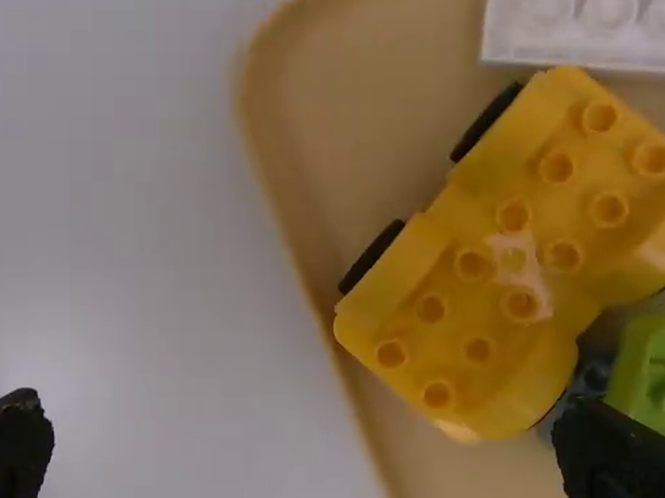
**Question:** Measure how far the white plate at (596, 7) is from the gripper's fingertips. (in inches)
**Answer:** approximately 5.4 in

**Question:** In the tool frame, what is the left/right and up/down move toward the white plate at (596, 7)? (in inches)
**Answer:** right by 3.3 in, then up by 2.5 in

